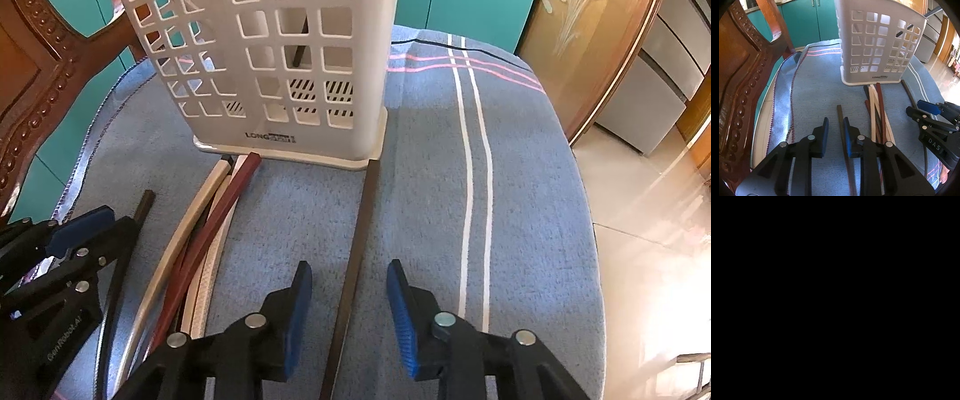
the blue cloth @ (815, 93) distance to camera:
0.157 m.
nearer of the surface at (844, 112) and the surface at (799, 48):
The surface at (844, 112).
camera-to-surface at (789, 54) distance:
0.202 m.
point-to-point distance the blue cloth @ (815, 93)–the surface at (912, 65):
0.275 m.
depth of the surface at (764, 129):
0.538 m.
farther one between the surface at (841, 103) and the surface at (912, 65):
The surface at (912, 65).
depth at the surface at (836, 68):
0.195 m.
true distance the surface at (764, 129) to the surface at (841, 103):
0.737 m.
